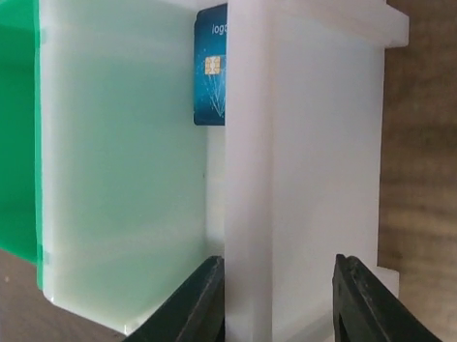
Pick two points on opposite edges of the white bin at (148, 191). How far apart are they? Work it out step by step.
Physical size: about 13.2 cm
Opposite edges: (41, 142), (380, 142)
Size in pixels = 380 - 41 = 339 px
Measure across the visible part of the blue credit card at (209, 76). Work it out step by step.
Physical size: about 5.5 cm
Opposite edges: (208, 125), (211, 8)
Size in pixels = sqrt((211 - 208)^2 + (125 - 8)^2) = 117 px
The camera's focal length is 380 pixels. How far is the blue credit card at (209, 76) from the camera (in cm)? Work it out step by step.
Distance = focal length * physical size / size in pixels = 380 * 5.5 / 117 = 17.9 cm
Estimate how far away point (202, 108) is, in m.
0.18
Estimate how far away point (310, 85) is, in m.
0.10
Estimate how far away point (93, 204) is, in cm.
16.0
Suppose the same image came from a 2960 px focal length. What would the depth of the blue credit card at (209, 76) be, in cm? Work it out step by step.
Distance = focal length * physical size / size in pixels = 2960 * 5.5 / 117 = 139.1 cm
